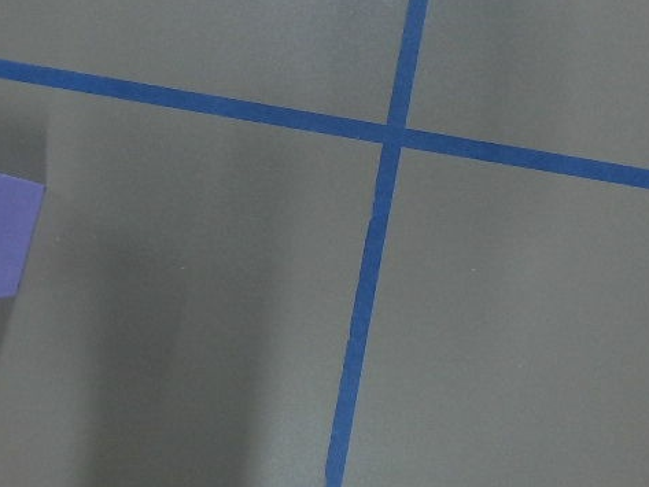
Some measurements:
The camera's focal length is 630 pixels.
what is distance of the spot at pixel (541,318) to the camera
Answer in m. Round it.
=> 0.34m
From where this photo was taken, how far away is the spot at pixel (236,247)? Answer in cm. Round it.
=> 34cm
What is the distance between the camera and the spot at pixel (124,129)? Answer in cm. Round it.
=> 34cm
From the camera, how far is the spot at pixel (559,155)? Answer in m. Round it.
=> 0.34m
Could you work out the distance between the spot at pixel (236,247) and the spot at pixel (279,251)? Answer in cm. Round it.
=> 2cm
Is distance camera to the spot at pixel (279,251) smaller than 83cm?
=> yes
